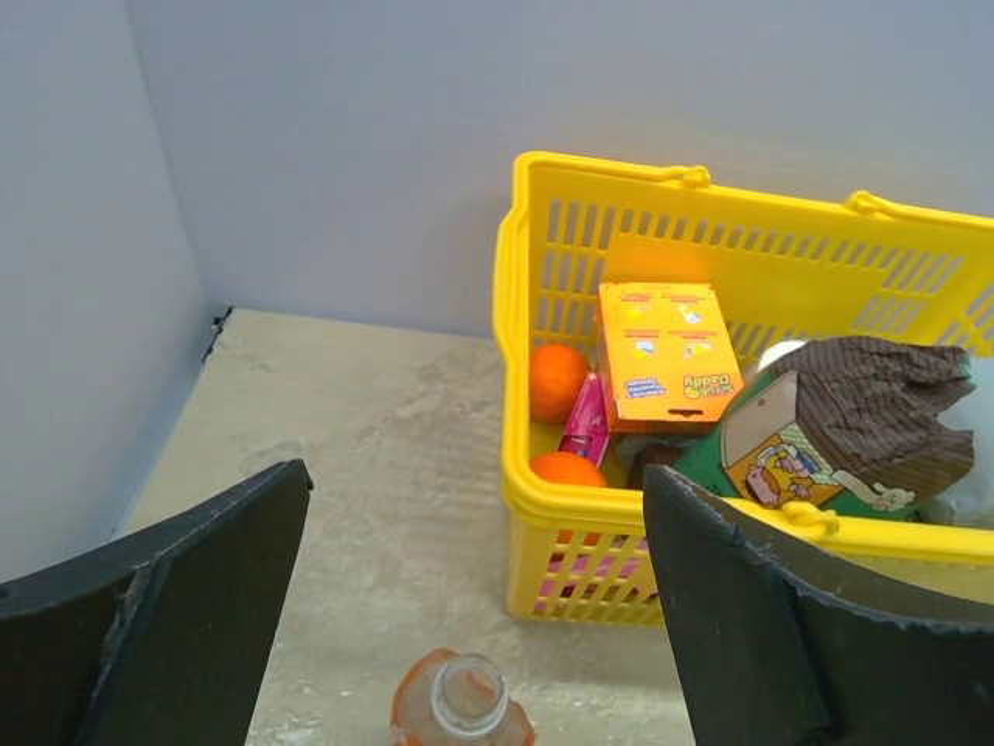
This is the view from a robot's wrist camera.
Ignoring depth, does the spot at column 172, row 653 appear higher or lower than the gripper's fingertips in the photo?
lower
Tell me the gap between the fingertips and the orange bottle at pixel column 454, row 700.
5.5 in
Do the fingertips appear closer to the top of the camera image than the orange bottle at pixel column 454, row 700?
yes
